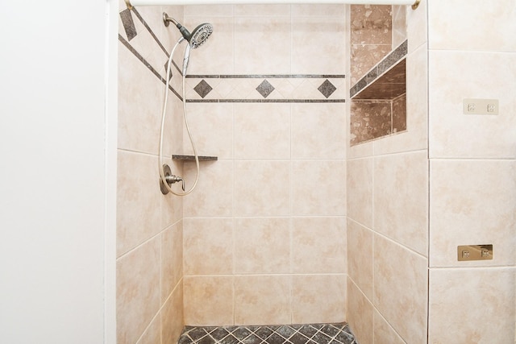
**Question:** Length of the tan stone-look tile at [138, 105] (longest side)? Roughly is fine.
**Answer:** Roughly 342 mm.

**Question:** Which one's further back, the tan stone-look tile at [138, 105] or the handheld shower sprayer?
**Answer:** The handheld shower sprayer is deeper.

